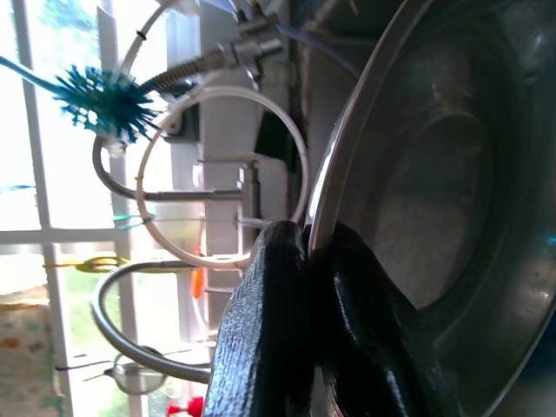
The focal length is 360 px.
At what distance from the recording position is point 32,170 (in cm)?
48.7

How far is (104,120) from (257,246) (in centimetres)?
28.7

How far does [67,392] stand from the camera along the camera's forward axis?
54.4 centimetres

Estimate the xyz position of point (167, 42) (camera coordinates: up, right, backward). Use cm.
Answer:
(24.9, -17.1, -52.2)

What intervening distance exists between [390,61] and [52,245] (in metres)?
0.574

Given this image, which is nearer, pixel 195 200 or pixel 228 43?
pixel 228 43

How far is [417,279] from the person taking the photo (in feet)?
0.505

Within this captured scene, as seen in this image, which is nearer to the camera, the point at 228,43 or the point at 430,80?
the point at 430,80

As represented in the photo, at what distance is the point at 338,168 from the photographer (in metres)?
0.073

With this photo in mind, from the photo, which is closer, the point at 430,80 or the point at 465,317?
the point at 430,80

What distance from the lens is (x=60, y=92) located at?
1.001 ft

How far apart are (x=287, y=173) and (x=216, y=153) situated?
4.17 inches

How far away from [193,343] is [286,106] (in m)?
0.405

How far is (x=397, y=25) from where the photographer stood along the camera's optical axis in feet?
0.237

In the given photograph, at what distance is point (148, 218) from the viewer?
464 millimetres

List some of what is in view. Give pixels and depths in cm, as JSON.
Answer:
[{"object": "pan", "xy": [434, 182], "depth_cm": 14.2}]

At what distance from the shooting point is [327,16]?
0.356m

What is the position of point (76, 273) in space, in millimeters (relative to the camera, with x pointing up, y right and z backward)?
(-102, -312, -529)
